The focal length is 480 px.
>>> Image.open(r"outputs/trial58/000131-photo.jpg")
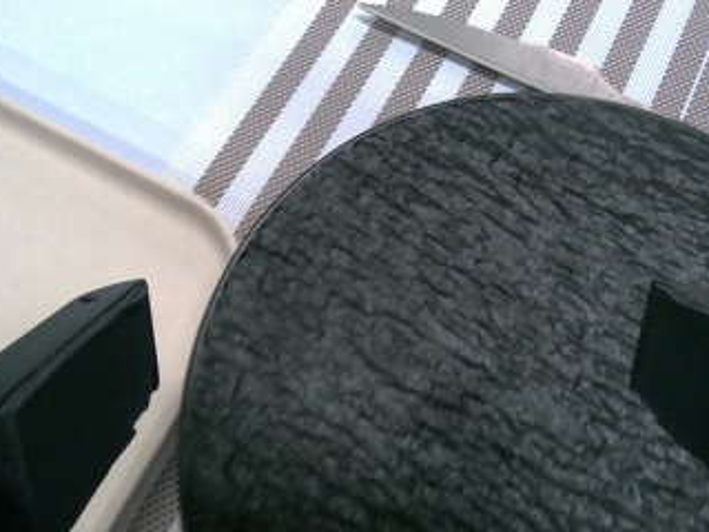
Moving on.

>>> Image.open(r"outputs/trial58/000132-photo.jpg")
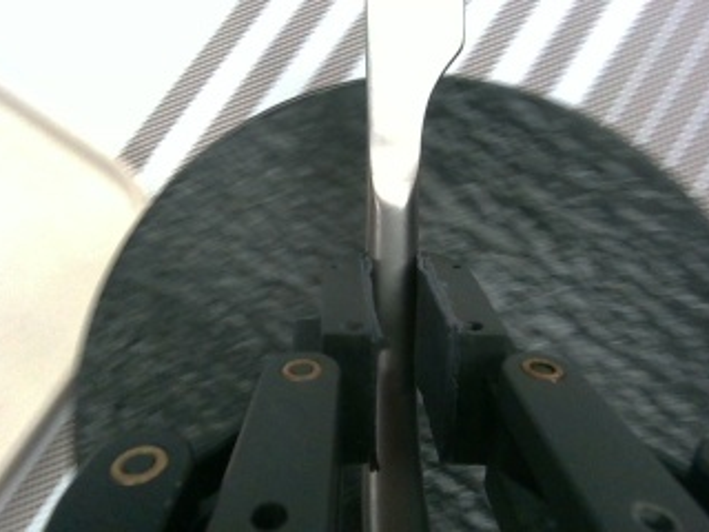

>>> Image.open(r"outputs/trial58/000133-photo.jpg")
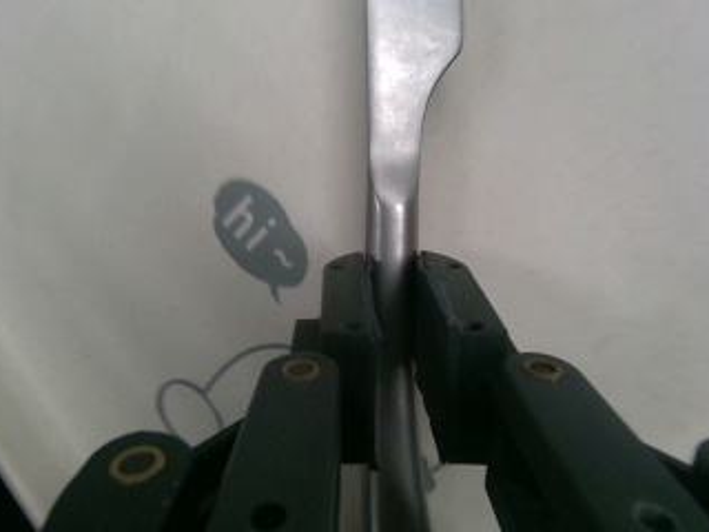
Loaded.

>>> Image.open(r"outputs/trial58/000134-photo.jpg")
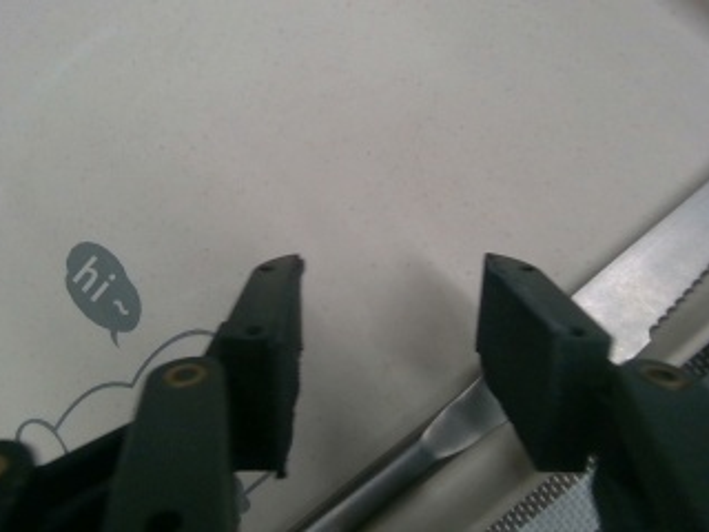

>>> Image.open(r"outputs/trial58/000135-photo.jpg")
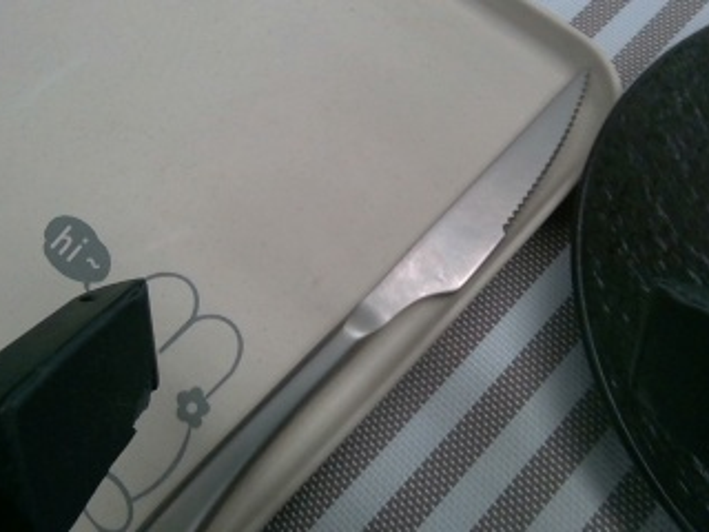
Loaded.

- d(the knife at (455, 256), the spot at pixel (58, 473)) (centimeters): 12.6
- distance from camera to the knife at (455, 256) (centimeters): 16.1
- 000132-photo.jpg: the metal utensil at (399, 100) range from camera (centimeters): 9.7
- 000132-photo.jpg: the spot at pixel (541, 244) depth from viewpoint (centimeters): 15.2
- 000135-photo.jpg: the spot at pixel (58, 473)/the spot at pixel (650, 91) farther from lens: spot at pixel (650, 91)
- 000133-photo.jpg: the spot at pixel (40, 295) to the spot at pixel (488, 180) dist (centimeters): 12.3
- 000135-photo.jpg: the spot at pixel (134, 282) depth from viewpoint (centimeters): 8.6
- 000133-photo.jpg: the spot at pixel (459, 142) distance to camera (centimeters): 12.0
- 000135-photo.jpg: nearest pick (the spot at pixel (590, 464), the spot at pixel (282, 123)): spot at pixel (590, 464)
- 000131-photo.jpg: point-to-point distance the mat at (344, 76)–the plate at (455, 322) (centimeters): 10.8
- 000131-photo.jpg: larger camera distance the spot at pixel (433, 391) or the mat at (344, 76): mat at (344, 76)
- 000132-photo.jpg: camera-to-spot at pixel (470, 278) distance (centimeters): 9.1
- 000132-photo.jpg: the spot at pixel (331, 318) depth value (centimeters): 7.9
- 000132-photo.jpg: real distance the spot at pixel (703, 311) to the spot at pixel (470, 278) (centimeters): 9.6
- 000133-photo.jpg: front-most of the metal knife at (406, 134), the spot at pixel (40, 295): metal knife at (406, 134)
